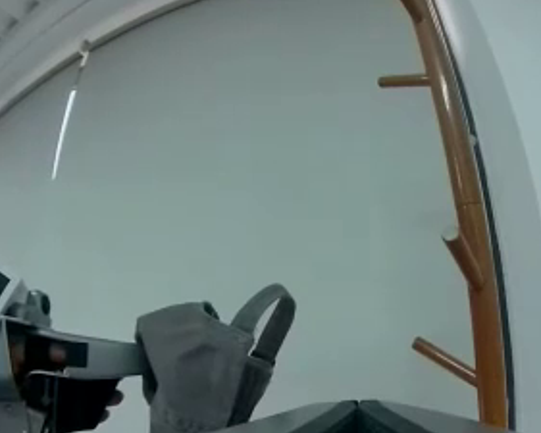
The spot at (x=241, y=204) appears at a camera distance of 0.938 meters.
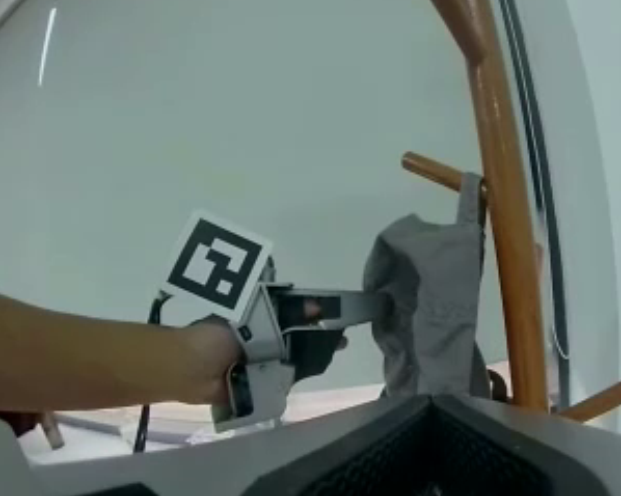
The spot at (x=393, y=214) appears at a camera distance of 0.715 meters.
